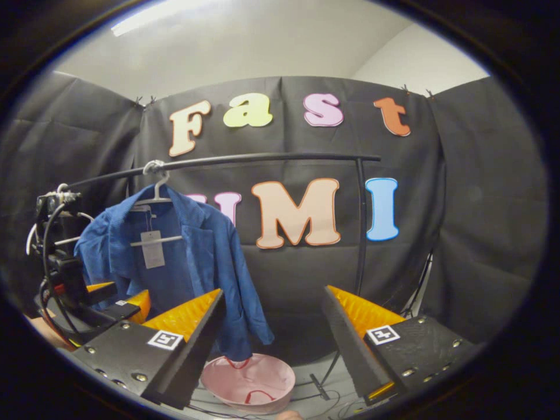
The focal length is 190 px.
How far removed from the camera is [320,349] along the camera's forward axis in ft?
2.373

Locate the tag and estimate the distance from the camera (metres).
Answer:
(151, 249), 0.325 metres

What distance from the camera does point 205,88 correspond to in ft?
2.804

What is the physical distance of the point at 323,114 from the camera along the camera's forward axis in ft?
2.484

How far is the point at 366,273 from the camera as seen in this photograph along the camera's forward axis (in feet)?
2.330

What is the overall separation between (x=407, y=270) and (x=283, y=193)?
0.743 meters

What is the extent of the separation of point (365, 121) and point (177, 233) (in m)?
0.902

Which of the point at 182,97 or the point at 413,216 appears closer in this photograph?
the point at 413,216

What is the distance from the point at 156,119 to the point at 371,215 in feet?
4.579

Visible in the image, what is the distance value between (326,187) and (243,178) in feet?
1.182

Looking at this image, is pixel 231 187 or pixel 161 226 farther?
pixel 231 187

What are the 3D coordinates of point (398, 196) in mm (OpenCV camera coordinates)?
(514, -70, 690)

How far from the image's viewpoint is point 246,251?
776 millimetres

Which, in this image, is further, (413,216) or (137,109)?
(137,109)

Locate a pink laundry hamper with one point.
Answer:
(248, 381)

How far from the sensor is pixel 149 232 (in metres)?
0.325

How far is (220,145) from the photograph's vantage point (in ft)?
2.703

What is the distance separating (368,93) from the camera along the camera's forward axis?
715 millimetres

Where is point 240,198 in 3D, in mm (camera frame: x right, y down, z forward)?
(-170, -56, 797)
